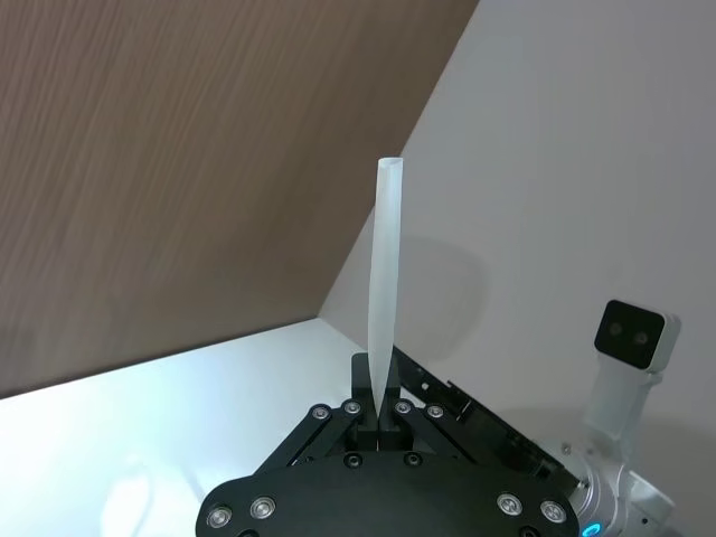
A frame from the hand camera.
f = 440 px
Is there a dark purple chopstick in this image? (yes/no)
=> no
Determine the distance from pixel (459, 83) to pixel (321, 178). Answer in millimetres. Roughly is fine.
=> 306 mm
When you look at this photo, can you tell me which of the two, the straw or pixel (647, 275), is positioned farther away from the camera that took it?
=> pixel (647, 275)
